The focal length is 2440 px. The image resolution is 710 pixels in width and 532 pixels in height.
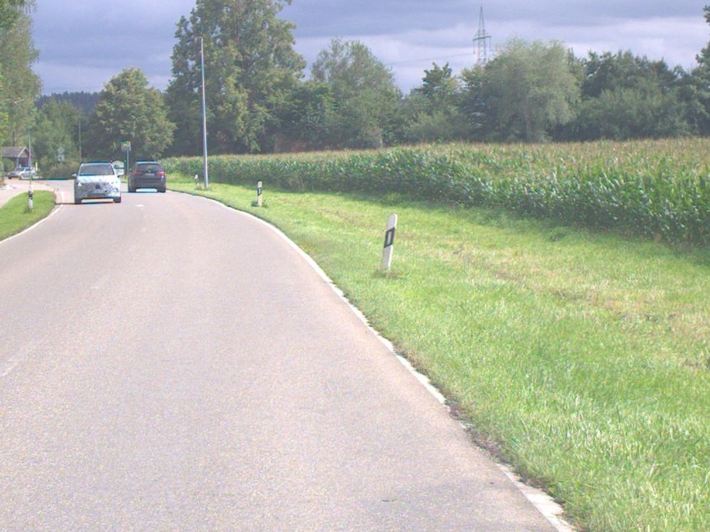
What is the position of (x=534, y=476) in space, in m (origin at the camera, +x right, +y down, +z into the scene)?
(0.89, 1.04, 12.16)

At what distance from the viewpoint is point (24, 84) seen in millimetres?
75068

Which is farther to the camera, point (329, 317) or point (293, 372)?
point (329, 317)

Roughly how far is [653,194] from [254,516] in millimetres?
38632

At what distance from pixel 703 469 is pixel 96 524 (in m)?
3.68

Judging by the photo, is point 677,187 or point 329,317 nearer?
point 329,317

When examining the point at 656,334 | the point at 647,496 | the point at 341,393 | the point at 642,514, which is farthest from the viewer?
the point at 656,334

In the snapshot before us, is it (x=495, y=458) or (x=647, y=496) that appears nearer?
(x=647, y=496)

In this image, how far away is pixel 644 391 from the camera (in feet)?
55.0

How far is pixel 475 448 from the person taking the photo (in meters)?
13.3

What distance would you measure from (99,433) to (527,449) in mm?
2612

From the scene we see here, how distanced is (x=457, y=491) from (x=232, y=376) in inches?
246

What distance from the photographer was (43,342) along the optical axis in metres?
21.4

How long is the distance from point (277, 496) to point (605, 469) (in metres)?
1.75

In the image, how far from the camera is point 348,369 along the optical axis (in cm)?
1845

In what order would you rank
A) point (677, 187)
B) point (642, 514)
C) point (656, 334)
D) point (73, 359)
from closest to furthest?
point (642, 514)
point (73, 359)
point (656, 334)
point (677, 187)

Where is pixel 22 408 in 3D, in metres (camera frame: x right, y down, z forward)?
(-2.12, 0.90, 15.45)

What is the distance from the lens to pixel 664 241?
42.0m

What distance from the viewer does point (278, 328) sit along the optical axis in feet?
75.4

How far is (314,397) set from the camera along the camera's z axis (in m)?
16.1

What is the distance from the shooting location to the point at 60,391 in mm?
16595

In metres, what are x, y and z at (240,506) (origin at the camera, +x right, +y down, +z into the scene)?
(-0.52, 1.08, 10.99)

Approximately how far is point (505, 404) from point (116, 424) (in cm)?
246
